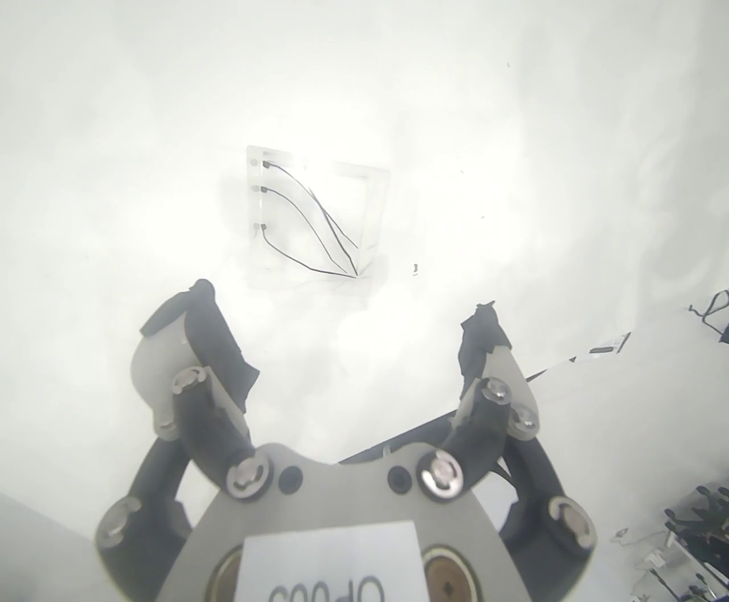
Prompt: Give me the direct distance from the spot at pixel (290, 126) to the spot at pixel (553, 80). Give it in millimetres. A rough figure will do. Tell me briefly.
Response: roughly 218mm

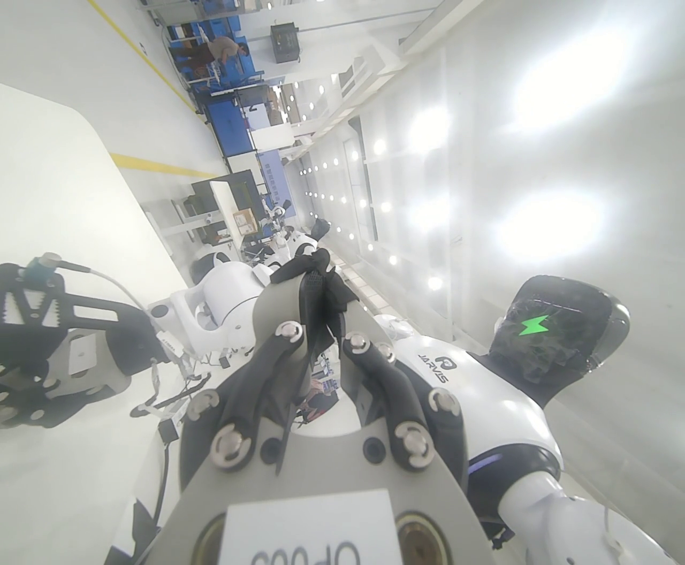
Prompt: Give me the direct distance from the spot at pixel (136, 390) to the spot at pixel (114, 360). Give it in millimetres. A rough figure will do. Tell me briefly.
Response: roughly 296mm

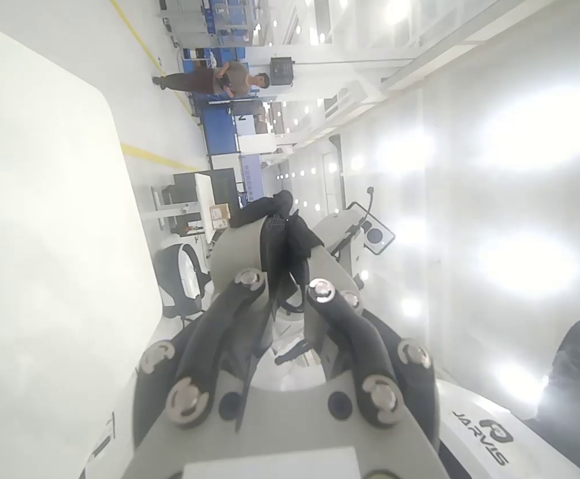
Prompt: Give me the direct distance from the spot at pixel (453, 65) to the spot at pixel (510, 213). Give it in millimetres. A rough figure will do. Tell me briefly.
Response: roughly 3807mm

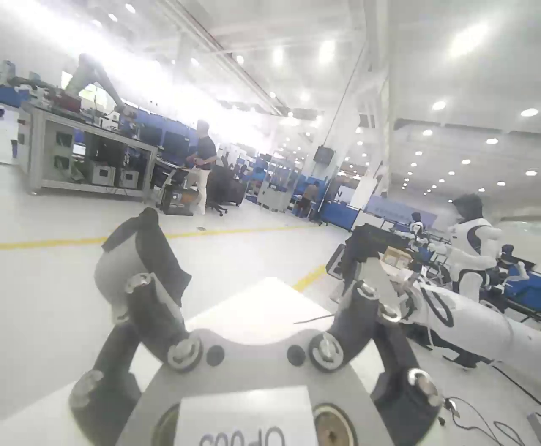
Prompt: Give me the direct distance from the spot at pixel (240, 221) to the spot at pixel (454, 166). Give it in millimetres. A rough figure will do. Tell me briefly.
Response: roughly 8711mm

